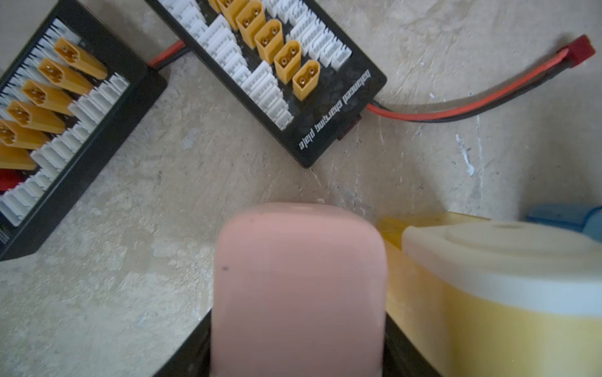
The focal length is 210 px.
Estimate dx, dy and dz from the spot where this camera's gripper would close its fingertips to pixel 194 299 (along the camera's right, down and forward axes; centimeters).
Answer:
(-6.9, 2.0, 4.4)

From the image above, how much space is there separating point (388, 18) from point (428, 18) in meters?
0.026

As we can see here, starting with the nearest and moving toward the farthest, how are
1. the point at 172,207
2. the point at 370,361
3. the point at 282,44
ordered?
the point at 370,361 → the point at 282,44 → the point at 172,207

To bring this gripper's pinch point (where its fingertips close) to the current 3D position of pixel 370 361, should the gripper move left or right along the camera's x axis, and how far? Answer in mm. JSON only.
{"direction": "right", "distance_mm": 21}

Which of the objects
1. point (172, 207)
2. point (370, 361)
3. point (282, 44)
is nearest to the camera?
point (370, 361)

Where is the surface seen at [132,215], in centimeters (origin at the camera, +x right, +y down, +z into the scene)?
(-11.1, 1.9, 14.1)

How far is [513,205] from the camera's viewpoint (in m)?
0.134

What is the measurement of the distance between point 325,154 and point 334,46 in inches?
2.27

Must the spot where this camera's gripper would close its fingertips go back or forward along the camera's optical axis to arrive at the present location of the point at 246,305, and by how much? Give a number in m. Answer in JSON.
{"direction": "back", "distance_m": 0.034}

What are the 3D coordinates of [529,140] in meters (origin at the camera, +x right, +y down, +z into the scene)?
(0.147, -0.026, 0.134)

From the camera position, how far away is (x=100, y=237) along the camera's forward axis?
141mm

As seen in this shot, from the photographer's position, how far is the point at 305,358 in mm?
61

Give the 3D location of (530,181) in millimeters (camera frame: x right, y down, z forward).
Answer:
(147, -2, 134)

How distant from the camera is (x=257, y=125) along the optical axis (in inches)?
5.47

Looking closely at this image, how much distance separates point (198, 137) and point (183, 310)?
108mm

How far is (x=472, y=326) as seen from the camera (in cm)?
6.3

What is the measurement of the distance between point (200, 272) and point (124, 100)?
0.109 meters

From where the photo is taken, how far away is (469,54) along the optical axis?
0.135m

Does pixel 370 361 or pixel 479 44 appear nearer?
pixel 370 361

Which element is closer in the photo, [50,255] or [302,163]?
[302,163]

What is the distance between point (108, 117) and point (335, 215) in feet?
0.475

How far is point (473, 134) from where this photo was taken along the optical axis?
13.5 centimetres

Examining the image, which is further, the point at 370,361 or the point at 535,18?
the point at 535,18

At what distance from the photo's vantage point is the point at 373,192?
136 mm

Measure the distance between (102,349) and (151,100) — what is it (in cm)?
15.9

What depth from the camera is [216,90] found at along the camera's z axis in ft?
0.458

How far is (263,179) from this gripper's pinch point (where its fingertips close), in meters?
0.073
